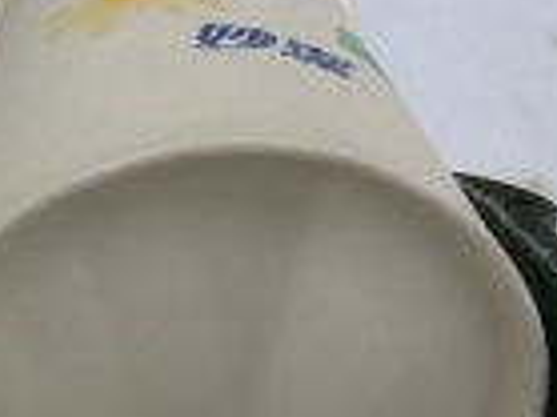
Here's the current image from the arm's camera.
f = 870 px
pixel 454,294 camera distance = 0.077 m
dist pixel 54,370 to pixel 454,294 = 0.035 m
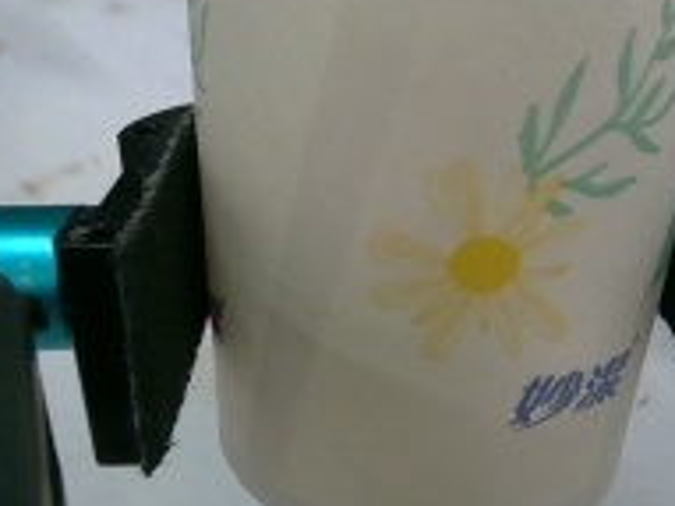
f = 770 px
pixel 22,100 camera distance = 0.344 m
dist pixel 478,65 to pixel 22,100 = 0.328 m
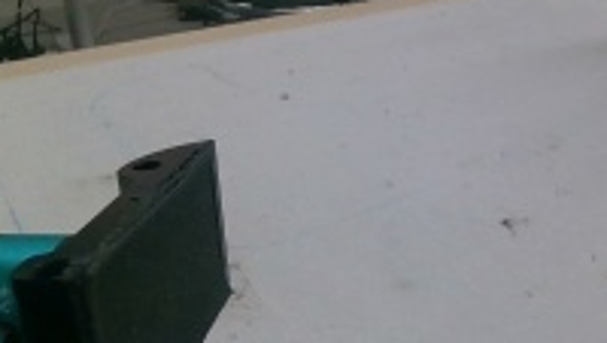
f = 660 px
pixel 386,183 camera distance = 0.302 m
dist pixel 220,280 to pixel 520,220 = 0.202 m
